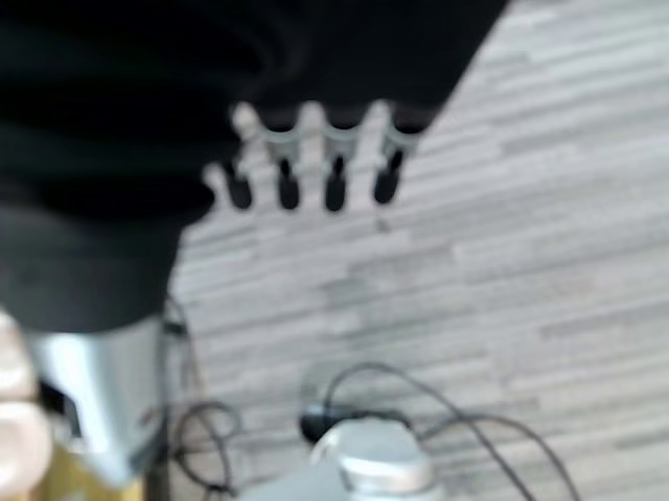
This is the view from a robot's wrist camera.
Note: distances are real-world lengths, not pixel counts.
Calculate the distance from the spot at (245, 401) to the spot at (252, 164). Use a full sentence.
The real-world distance between the spot at (245, 401) and the spot at (252, 164) is approximately 0.540 m.
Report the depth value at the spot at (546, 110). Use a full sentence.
The distance from the camera to the spot at (546, 110) is 0.715 m.
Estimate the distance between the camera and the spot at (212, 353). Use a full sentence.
Along the camera's viewing axis, the spot at (212, 353) is 0.689 m out.
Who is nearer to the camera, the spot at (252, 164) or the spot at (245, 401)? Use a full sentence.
Of the two, the spot at (252, 164) and the spot at (245, 401), the one nearest the camera is the spot at (245, 401).
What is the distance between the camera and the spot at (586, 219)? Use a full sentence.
The camera is separated from the spot at (586, 219) by 0.636 m.
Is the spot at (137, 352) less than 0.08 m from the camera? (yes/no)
No.
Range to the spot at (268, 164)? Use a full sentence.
The camera is separated from the spot at (268, 164) by 0.799 m.
